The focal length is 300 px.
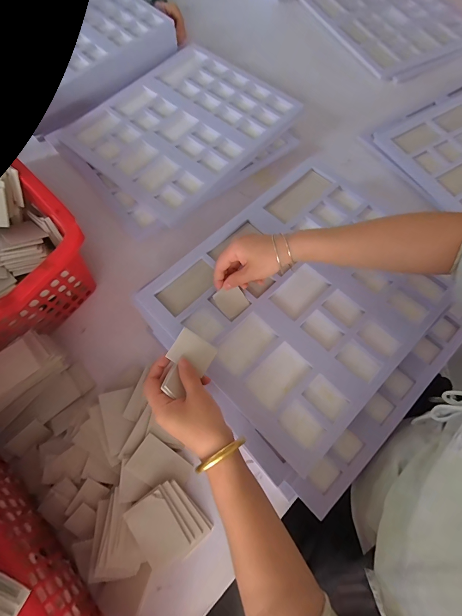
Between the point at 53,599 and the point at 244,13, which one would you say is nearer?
the point at 53,599

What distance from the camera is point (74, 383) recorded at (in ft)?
1.613

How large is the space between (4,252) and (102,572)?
17.63 inches

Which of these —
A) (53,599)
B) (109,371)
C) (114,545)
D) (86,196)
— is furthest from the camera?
(86,196)

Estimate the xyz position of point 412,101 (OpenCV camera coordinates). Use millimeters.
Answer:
(464, -528, 762)

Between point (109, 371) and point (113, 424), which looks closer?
point (113, 424)

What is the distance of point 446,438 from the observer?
34.7 centimetres

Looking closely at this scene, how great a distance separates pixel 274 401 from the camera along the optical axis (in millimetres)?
409

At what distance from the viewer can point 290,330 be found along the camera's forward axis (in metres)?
0.442

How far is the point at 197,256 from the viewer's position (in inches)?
19.66

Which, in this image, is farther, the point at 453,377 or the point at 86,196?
the point at 86,196

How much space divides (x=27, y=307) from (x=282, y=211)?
1.422 feet

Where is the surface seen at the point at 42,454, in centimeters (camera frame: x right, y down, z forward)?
(-28.1, 21.9, 44.5)

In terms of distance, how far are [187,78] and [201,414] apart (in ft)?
2.551

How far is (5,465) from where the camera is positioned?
443mm

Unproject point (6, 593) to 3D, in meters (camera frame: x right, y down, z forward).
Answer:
(-0.194, 0.246, 0.257)

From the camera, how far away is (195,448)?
1.032ft

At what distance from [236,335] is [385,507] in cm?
28.0

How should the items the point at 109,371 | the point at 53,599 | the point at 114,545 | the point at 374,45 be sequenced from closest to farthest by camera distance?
the point at 53,599
the point at 114,545
the point at 109,371
the point at 374,45

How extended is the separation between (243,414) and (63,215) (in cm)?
37.3

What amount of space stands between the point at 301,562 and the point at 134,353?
1.260 ft

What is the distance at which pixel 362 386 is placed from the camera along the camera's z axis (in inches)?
16.07

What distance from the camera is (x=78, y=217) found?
62.6 centimetres
